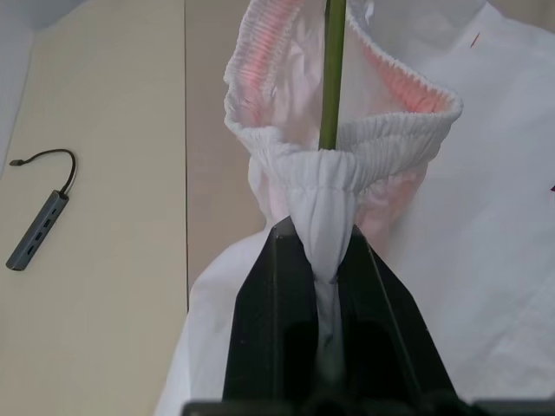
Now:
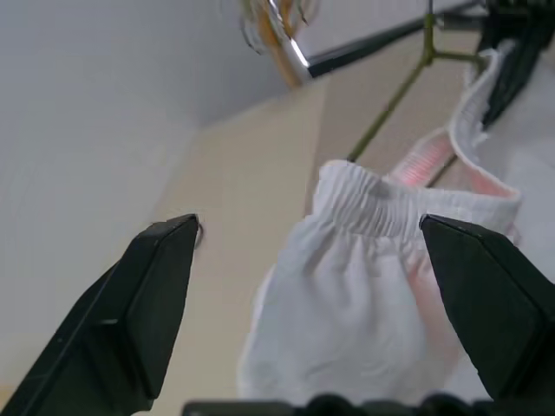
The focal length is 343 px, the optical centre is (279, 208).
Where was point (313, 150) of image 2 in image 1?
[184, 38]
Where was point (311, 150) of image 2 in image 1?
[182, 38]
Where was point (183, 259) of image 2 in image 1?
on the gripper
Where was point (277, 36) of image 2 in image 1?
out of view
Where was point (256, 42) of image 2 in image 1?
out of view
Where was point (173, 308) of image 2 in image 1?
on the gripper
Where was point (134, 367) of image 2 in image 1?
on the gripper
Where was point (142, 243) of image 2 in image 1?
on the gripper
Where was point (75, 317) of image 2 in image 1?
on the gripper
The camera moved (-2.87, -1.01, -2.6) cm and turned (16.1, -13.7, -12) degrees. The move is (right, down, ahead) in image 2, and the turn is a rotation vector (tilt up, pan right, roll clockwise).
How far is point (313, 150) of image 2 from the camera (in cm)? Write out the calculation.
In image 1: (184, 38)
Lens distortion: small
Corrected for the turn = (184, 38) rotated by (-16.1, 13.7, 12) degrees = (296, 142)
Shift in x = 296 - 313 = -17 px
Pixels from centre = 296 - 279 = 17 px
Depth = (focal length * move right - pixels from centre * move ahead) / shift = (343 * (-2.87) - 17 * (-2.6)) / (-17) = (-984.41 - (-44.2)) / (-17) = -940.21 / (-17) = 55.3 cm
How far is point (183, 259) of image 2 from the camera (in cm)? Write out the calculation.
In image 1: it moves with the camera, so can't triangulate
Depth ~ 9.0 cm
